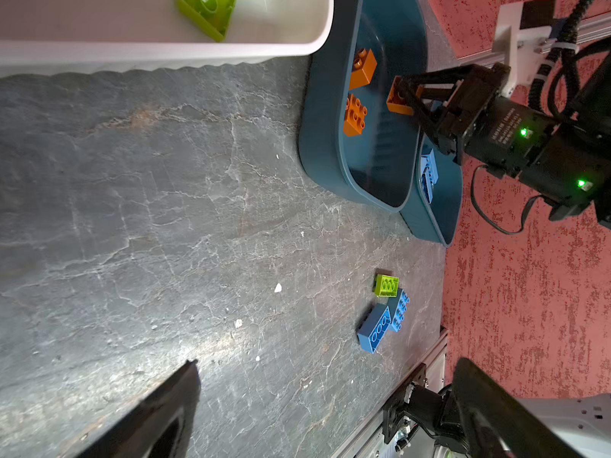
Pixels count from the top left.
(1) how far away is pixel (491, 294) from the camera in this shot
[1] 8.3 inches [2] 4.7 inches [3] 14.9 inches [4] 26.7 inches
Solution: 4
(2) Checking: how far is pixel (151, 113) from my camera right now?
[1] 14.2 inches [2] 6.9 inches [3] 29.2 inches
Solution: 2
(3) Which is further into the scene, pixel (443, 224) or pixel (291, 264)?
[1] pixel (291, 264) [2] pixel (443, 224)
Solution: 2
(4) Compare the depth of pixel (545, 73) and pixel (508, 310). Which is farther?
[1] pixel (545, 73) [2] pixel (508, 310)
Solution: 2
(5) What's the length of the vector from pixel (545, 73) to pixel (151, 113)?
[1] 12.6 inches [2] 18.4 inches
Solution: 1
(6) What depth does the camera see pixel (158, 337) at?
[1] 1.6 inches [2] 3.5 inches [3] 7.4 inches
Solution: 3
